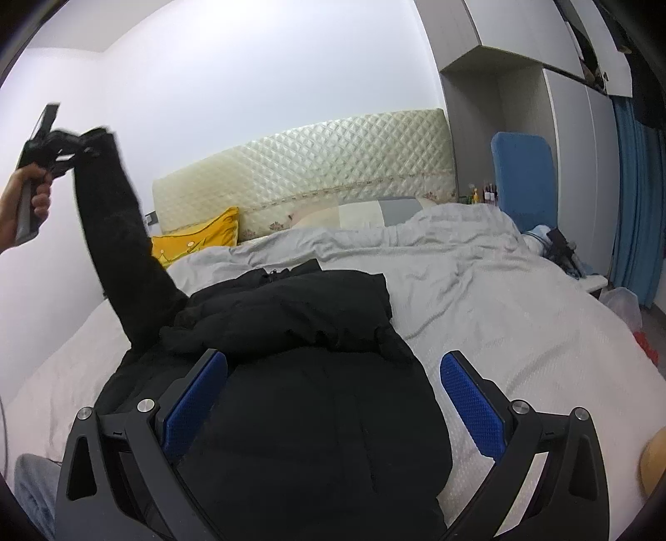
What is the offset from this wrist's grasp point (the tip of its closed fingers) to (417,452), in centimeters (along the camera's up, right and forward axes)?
(-14.5, 8.8, 7.7)

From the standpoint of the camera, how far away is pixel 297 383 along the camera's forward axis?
322 mm

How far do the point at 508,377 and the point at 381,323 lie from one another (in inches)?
8.26

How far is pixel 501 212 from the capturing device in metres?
0.804

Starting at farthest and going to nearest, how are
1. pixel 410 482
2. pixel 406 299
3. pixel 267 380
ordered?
pixel 406 299
pixel 267 380
pixel 410 482

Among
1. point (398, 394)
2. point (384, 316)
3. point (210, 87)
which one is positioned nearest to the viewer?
point (398, 394)

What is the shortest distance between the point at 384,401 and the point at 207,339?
0.293m

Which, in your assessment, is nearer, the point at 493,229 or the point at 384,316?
the point at 384,316

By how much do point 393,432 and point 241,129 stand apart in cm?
148.1

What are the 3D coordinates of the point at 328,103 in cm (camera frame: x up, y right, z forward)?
(90.9, -1.6, 112.0)

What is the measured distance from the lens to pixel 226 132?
46.95 inches

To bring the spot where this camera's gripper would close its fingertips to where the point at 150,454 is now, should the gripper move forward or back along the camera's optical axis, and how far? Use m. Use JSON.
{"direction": "back", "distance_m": 0.086}

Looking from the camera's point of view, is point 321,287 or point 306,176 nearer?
point 321,287

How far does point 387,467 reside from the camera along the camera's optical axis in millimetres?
198

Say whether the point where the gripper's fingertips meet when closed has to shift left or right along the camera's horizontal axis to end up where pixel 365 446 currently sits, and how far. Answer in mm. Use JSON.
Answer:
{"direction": "right", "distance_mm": 35}

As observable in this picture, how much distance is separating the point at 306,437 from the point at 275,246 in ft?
2.244

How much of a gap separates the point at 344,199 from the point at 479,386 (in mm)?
1241

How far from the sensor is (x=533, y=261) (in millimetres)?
502

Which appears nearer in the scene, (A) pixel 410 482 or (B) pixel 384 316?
(A) pixel 410 482

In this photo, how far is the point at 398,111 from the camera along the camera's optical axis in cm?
105.8

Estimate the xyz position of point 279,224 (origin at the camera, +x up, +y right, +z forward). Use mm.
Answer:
(277, -274, 1310)

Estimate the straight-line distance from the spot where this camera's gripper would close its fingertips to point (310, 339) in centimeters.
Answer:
24.5

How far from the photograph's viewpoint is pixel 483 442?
6.4cm

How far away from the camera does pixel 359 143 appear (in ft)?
3.701

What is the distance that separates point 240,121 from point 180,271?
2.984ft

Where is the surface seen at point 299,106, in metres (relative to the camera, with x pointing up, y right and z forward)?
(0.902, -0.168, 1.130)

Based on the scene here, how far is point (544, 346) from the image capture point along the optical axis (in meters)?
0.293
